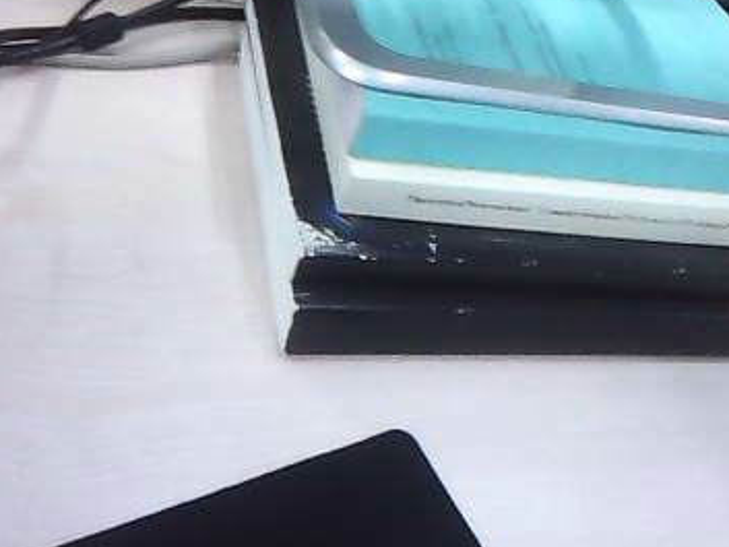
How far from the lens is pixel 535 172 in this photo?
408mm

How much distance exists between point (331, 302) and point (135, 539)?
0.369ft

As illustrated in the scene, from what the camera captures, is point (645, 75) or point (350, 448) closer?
point (350, 448)

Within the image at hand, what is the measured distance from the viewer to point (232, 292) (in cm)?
41.6

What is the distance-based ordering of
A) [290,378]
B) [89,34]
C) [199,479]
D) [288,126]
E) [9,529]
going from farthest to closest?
[89,34]
[288,126]
[290,378]
[199,479]
[9,529]

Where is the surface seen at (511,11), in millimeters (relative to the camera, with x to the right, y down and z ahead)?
(72, -131, 455)

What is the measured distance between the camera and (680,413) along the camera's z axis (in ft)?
1.413

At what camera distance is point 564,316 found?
0.421 m

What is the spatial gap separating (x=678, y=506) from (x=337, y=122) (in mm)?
219

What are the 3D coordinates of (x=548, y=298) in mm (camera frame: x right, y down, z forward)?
(83, 12, 421)

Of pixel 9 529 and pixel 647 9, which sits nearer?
pixel 9 529

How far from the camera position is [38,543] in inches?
12.71

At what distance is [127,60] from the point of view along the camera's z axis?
0.507 metres

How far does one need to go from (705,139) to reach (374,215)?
6.42 inches

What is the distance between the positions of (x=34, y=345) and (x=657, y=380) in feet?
0.894

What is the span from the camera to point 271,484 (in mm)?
354

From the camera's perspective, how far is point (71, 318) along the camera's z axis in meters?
0.387

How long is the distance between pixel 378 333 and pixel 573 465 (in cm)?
9.9

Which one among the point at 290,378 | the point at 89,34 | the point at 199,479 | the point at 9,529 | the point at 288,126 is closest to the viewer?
the point at 9,529

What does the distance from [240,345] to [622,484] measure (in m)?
0.170

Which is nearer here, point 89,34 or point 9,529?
point 9,529

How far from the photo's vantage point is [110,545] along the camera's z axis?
32.6 cm

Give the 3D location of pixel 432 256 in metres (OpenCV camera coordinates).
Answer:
(0.028, -0.007, 0.394)
